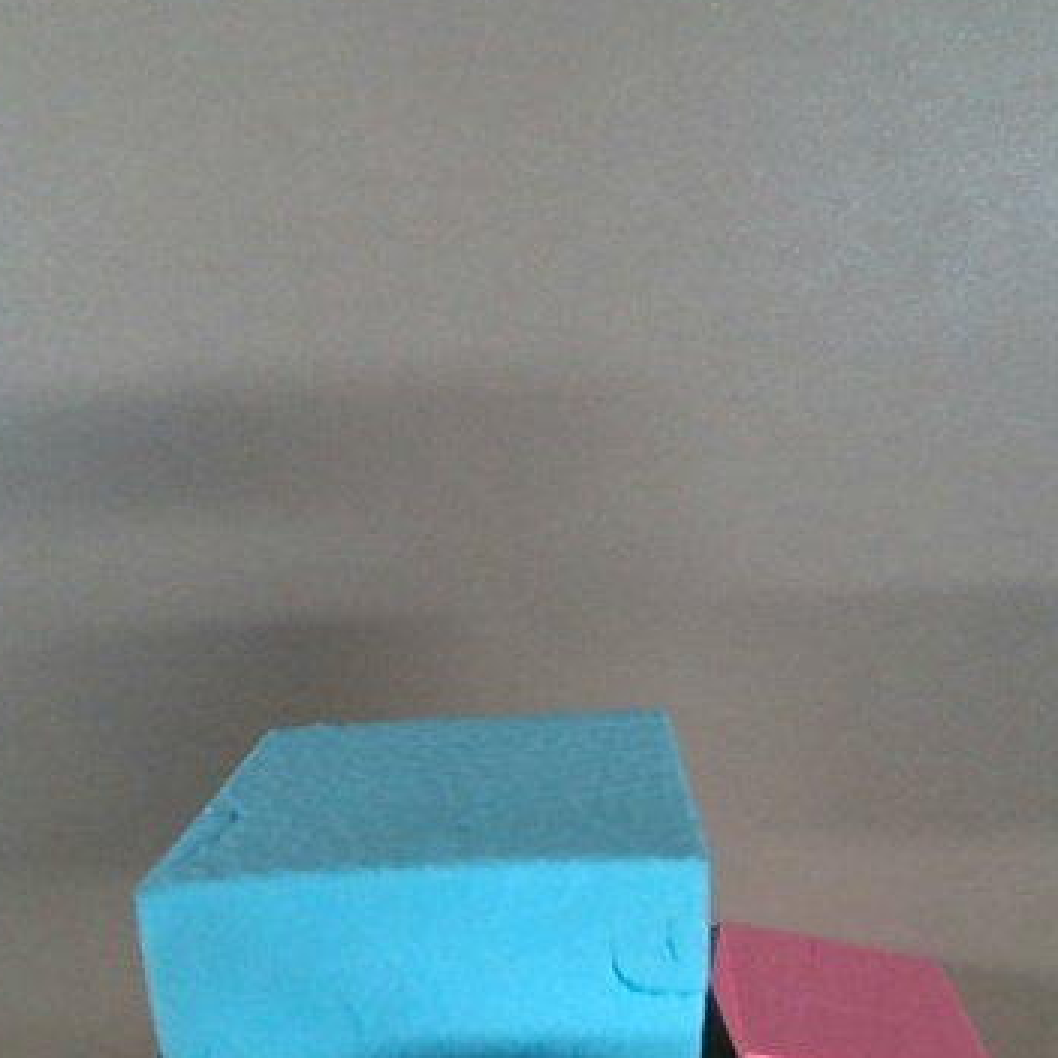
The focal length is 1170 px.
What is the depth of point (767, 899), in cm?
31.4
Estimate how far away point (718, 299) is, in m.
0.278
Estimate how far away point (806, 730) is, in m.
0.302
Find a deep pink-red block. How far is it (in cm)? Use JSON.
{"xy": [851, 1020], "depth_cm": 28.2}
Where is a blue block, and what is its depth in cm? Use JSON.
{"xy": [423, 935], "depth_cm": 11.3}
